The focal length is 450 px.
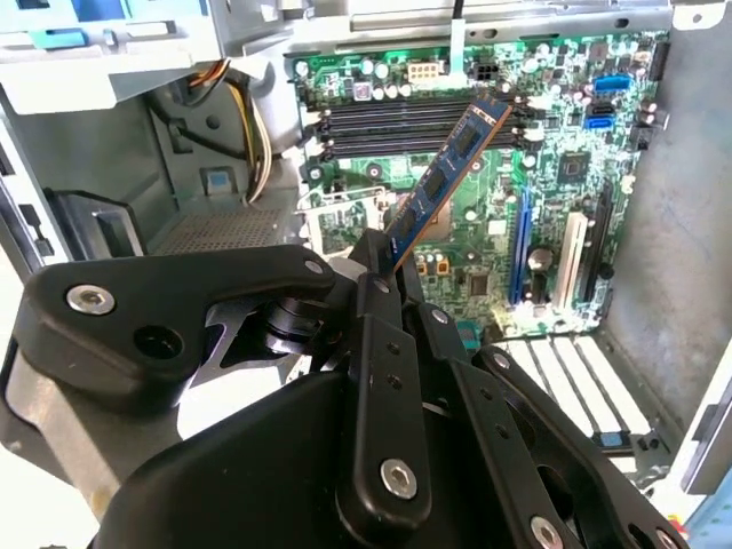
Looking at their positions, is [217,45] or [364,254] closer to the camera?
[364,254]

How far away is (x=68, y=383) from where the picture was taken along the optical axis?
0.216 ft

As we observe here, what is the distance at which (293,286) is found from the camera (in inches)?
4.03

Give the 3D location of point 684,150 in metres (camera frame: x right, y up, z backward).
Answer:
(0.204, 0.079, -0.286)

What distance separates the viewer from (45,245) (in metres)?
0.195

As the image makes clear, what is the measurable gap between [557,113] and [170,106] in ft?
0.893

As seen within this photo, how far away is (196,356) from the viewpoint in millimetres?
71

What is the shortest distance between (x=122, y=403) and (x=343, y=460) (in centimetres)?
3.3

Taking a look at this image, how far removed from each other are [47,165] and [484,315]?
331 mm

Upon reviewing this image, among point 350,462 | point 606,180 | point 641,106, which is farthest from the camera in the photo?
point 606,180

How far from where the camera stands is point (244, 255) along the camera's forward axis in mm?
99

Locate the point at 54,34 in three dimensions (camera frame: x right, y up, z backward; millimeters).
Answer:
(-110, 85, -159)

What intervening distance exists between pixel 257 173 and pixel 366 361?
26.9cm

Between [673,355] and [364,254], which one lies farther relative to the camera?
[673,355]

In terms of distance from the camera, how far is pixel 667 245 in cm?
31.0

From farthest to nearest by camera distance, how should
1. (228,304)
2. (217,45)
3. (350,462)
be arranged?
(217,45)
(228,304)
(350,462)

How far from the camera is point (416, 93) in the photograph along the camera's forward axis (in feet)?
0.999

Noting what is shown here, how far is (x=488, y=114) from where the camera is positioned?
12.7cm

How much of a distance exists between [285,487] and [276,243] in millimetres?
220

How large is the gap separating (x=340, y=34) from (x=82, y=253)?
0.670 ft

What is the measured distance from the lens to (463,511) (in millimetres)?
70

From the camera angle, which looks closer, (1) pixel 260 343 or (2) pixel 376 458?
(2) pixel 376 458

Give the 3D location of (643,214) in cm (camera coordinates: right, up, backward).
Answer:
(20.7, 4.4, -33.3)
